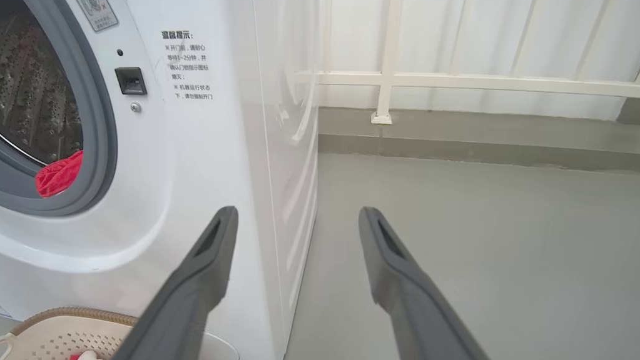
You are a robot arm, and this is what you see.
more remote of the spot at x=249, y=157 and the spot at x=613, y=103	the spot at x=613, y=103
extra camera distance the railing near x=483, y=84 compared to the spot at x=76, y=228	75 cm
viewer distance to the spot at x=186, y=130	24 cm
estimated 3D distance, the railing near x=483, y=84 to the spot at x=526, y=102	27 cm
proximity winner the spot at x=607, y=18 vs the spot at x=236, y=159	the spot at x=236, y=159
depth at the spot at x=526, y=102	124 cm
